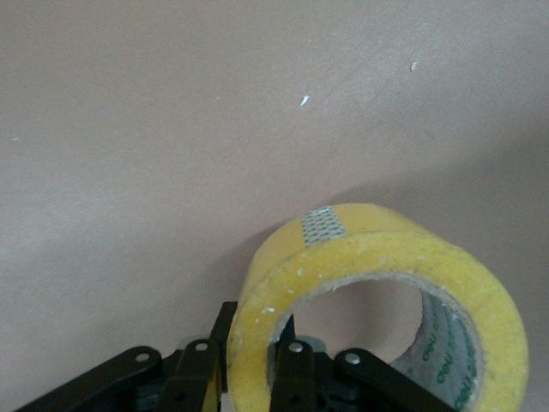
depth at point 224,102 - 0.19 m
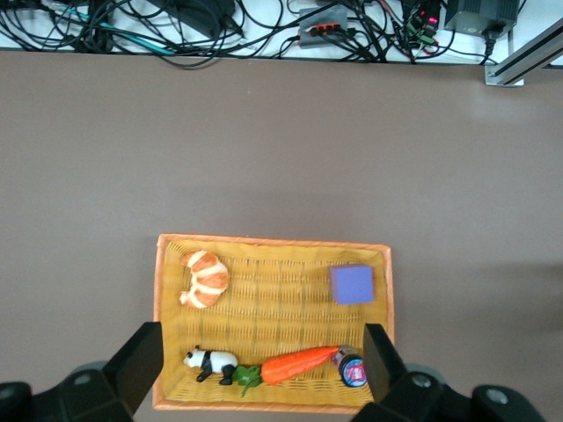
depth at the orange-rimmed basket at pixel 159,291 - 0.56 m
